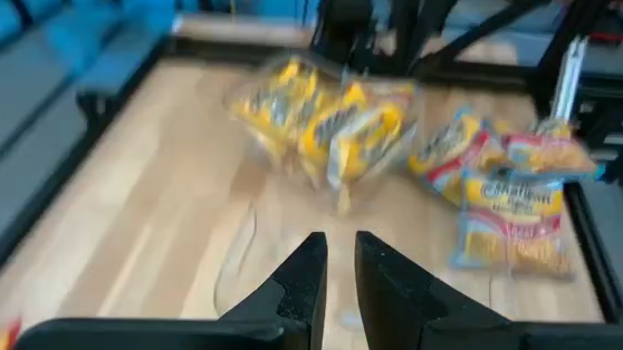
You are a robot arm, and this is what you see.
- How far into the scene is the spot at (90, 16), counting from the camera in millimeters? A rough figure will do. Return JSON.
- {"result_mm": 2780}
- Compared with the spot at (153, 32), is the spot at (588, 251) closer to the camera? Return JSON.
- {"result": true}
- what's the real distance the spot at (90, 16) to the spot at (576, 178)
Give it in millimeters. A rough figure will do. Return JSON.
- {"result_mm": 3329}
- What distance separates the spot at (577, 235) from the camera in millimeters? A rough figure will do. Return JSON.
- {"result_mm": 482}
